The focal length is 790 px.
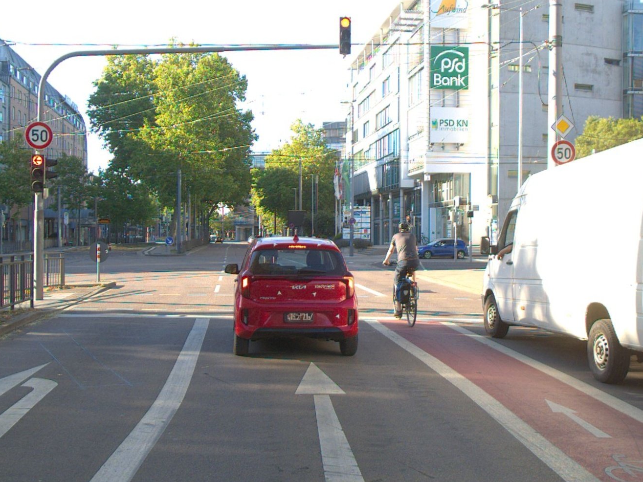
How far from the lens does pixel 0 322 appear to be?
1215cm

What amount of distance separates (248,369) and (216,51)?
35.4 feet

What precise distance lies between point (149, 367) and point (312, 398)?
2.51 meters

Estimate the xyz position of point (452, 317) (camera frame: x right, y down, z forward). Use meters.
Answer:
(2.54, 1.41, 15.35)

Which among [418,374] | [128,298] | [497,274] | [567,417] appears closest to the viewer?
[567,417]

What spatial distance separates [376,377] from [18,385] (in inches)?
146

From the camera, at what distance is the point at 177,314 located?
14.9m

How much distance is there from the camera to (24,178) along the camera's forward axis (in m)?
66.3

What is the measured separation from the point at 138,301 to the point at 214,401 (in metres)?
10.7

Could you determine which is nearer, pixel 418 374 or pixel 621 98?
pixel 418 374

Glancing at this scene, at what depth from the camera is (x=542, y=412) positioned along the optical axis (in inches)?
275

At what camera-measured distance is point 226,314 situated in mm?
15093

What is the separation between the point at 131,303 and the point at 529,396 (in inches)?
437

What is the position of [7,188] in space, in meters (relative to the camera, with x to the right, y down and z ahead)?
(-26.41, -4.17, 66.46)

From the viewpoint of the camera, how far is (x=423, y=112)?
71604 mm

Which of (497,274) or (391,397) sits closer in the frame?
(391,397)

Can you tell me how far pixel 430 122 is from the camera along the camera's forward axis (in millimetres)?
71348

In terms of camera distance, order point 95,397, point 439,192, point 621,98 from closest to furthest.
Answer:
point 95,397 → point 621,98 → point 439,192

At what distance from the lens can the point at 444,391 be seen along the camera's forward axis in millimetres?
7813

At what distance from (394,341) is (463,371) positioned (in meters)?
2.40

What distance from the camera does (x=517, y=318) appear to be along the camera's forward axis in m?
11.8

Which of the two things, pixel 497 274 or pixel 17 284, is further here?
pixel 17 284

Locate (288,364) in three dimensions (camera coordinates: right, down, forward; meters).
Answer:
(-0.39, 1.40, 9.40)
